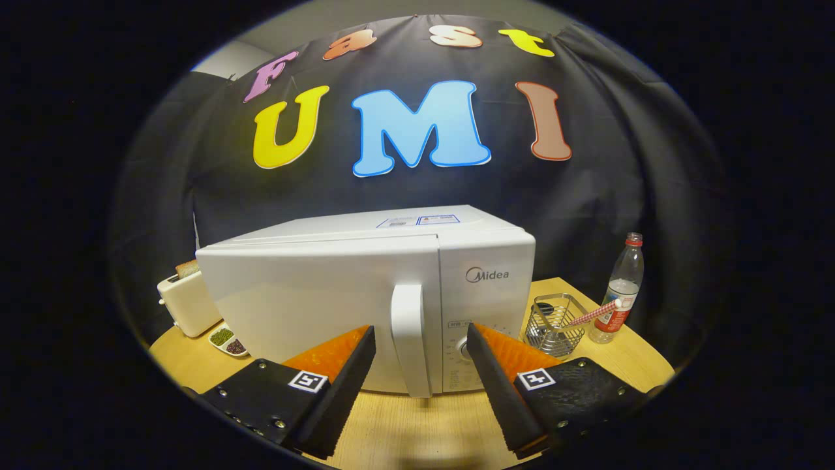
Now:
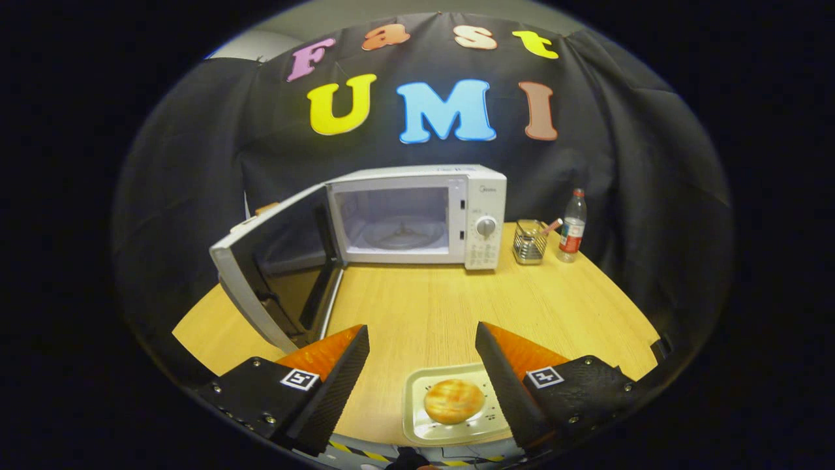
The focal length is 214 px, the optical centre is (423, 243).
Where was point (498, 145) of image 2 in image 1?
[494, 170]
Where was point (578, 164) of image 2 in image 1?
[601, 190]
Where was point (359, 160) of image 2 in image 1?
[303, 202]
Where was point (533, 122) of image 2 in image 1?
[540, 136]
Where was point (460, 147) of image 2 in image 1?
[439, 177]
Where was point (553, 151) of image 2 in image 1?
[569, 176]
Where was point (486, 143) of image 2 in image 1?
[478, 168]
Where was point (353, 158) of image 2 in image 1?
[296, 199]
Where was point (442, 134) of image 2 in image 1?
[412, 160]
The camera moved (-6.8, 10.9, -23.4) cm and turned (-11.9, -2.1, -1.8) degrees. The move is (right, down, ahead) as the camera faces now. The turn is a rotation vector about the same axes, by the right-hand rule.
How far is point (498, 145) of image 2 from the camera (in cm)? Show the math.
Same point in image 1: (494, 170)
Lens distortion: too large to triangulate
Estimated depth ≈ 64.1 cm
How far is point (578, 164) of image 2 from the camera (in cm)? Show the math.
Same point in image 1: (601, 190)
Lens distortion: too large to triangulate
Estimated depth ≈ 59.0 cm
